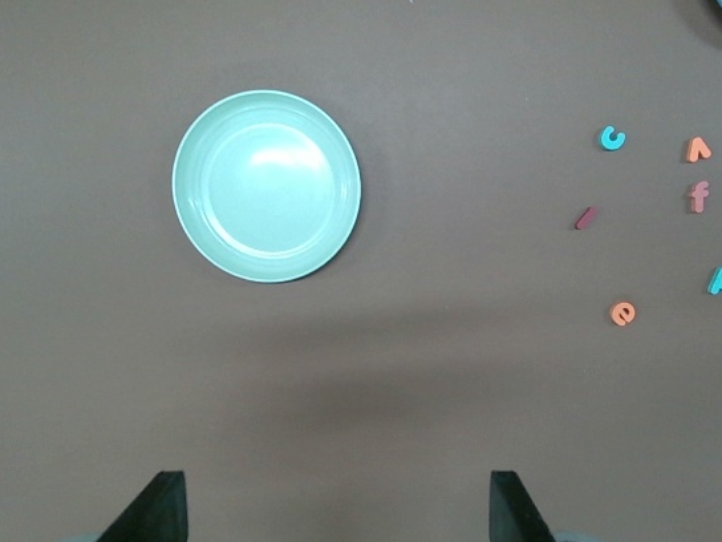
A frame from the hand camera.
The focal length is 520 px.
Any idea how far the spot at x=497, y=408 is from the green plate located at x=266, y=185? roughly 363 mm
Please tell me the depth of the green plate located at x=266, y=185 as seen from the camera. roughly 560 mm
How far from the camera would you say the spot at x=206, y=43 is? roughly 547 mm
Find the depth of the spot at x=100, y=9. roughly 546 mm
Let me know the depth of the spot at x=497, y=408. roughly 589 mm
For this image, determine the depth of the spot at x=5, y=489. roughly 618 mm
The spot at x=35, y=144 is how far from the camera? roughly 565 mm
What's the length of the vector from the spot at x=100, y=9 to the spot at x=52, y=474? roughly 531 mm
